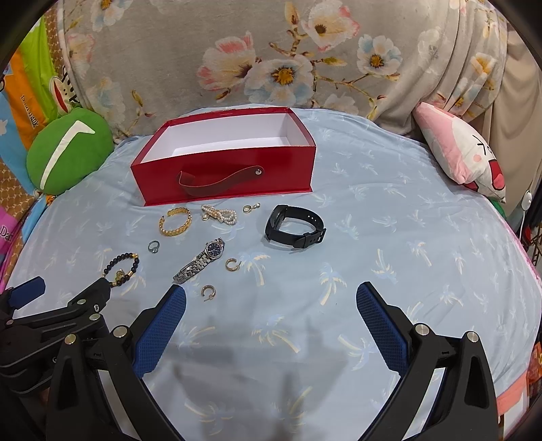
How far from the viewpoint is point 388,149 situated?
534 millimetres

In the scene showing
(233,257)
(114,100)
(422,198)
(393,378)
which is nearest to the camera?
(393,378)

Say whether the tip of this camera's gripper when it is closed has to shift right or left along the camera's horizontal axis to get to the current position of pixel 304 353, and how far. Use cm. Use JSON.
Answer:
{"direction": "right", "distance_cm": 3.2}

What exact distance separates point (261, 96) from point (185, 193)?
17.21 inches

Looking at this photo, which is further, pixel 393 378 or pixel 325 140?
pixel 325 140

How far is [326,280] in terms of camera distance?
254 mm

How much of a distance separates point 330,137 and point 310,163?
0.262 meters

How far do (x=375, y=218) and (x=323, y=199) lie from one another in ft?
0.325

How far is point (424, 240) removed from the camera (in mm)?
299

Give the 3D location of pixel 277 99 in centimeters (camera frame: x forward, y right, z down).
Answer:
(58.8, 1.8, -41.3)

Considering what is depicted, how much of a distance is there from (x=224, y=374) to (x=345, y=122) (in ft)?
2.231

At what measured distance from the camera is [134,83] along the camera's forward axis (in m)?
0.434

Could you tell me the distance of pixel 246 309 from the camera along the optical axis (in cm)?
22.7

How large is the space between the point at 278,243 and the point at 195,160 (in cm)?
18.6

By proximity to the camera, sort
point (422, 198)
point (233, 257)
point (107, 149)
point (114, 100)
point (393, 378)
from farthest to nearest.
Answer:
1. point (107, 149)
2. point (114, 100)
3. point (422, 198)
4. point (233, 257)
5. point (393, 378)

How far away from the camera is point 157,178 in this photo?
0.322 m

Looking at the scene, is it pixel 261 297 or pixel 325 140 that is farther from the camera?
pixel 325 140

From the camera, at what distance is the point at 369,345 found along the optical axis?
19.0 cm

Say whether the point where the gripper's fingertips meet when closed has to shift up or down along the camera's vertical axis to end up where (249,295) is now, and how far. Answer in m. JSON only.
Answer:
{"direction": "down", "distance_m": 0.043}

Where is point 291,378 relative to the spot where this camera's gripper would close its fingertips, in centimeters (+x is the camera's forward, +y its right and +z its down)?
(4.2, 1.8, 11.4)

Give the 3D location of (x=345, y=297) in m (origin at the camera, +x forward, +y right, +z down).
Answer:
(0.236, 0.089, 0.084)

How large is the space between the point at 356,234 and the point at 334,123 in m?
0.422

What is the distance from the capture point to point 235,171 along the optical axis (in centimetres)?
33.6

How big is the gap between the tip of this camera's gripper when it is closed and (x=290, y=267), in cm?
14.2

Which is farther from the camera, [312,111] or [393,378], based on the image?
[312,111]

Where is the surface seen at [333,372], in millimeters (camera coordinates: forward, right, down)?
(173, 63, 148)

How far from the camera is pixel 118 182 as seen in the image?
1.382 feet
